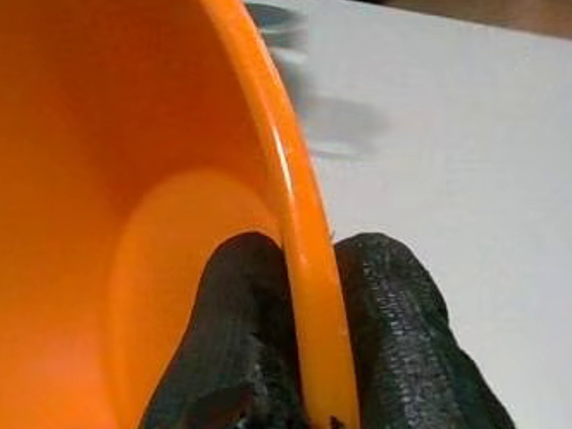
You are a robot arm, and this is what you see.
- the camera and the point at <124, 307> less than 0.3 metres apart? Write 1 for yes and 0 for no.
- 1
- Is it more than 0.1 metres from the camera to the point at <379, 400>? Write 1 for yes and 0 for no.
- 0
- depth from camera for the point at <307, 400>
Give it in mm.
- 64 millimetres
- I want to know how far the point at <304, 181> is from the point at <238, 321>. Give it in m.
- 0.015 metres
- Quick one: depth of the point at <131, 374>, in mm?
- 168 millimetres
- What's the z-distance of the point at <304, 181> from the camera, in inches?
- 2.7 inches
